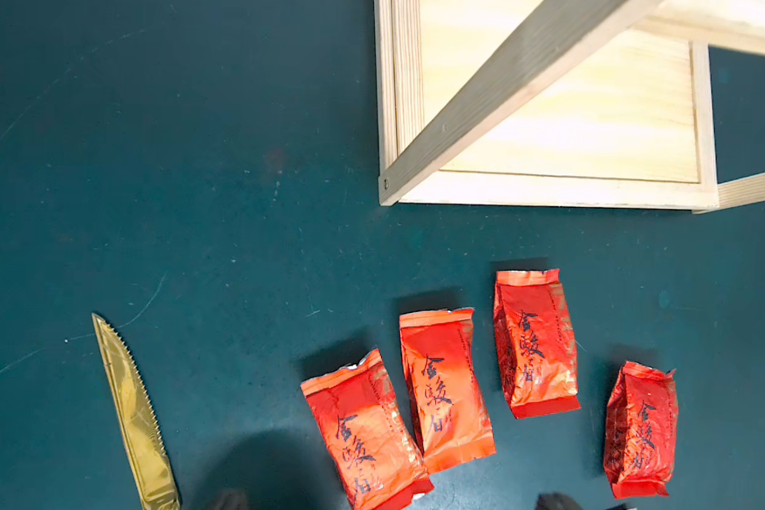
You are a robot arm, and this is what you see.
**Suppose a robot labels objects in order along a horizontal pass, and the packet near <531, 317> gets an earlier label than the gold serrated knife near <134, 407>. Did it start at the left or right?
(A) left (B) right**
B

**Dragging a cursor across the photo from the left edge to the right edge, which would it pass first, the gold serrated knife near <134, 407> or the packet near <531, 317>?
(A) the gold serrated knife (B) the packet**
A

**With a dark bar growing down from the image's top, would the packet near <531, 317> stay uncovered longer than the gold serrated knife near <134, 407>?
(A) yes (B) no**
B

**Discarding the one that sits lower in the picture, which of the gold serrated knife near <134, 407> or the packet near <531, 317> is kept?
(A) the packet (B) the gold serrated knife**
A

